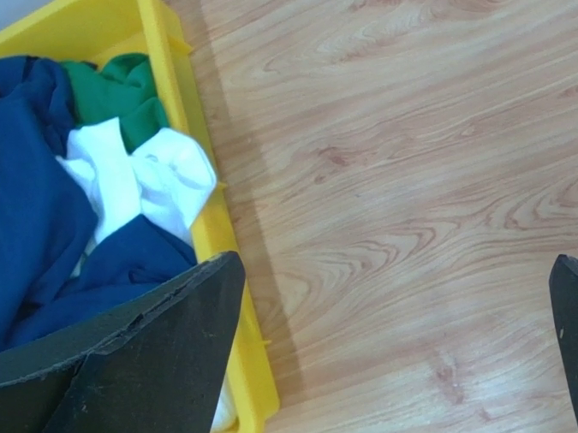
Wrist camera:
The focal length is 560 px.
shallower of point 151,371 and point 449,110: point 151,371
Distance (point 151,371, point 16,104) (inches): 14.9
measured depth of point 460,18 (inches): 15.4
